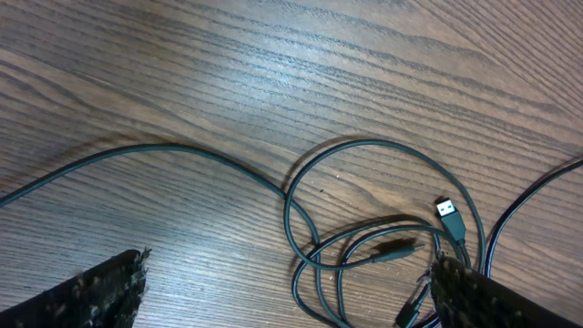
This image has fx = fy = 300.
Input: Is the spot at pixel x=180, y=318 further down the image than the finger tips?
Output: yes
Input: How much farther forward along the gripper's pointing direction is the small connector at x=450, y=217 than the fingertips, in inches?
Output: 5.3
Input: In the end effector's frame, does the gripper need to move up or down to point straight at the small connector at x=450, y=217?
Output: down
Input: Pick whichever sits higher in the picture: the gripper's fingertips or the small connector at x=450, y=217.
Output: the small connector at x=450, y=217
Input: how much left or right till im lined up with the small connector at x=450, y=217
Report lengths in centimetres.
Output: 13.4 to the right
